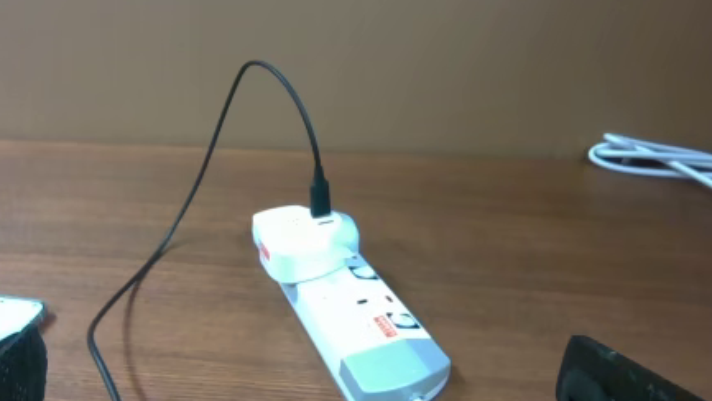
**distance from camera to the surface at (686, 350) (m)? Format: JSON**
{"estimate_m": 0.393}

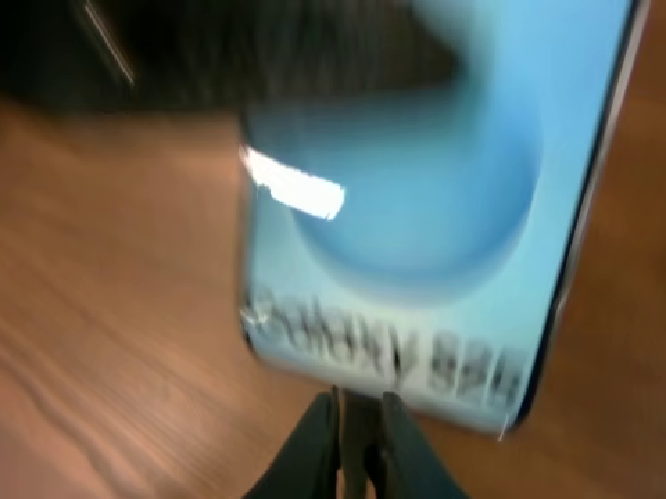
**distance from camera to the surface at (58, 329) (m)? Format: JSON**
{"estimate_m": 0.399}

